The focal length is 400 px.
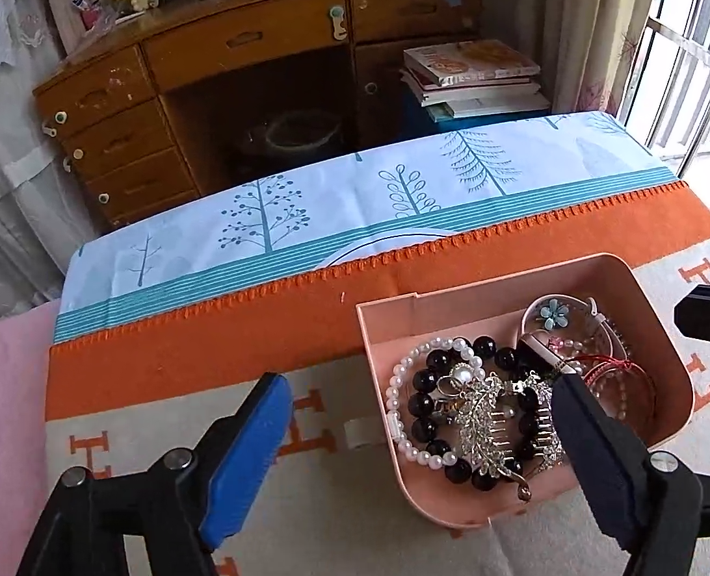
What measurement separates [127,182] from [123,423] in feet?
3.201

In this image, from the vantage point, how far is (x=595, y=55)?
50.3 cm

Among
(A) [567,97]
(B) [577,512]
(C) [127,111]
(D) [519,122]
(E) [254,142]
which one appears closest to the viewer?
(B) [577,512]

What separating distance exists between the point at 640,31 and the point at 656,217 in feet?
1.284

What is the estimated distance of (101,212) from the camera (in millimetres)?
1048

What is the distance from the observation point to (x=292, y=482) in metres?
0.220

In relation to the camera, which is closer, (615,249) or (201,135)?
(615,249)

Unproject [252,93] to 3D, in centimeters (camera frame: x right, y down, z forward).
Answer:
(-36.1, -63.9, 119.5)

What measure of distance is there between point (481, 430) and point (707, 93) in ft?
2.639

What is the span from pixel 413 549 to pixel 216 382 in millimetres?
167

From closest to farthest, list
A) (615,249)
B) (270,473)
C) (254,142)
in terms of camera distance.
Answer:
1. (270,473)
2. (615,249)
3. (254,142)

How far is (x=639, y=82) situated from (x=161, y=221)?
1.018 metres

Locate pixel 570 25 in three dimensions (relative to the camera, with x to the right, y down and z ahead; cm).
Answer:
(36.6, -47.3, 52.3)

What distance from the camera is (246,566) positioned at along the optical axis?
0.629 feet

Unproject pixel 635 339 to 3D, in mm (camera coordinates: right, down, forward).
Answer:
(180, 36, 212)

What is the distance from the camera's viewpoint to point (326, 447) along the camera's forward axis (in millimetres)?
230

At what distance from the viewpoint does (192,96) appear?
3.280 feet

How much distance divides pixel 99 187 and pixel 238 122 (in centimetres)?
52.6

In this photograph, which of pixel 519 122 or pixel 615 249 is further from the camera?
pixel 519 122

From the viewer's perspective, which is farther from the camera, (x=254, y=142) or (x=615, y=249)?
(x=254, y=142)

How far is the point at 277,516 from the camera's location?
209 millimetres

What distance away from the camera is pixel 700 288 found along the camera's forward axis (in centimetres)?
13.0

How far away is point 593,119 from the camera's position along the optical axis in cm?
39.2
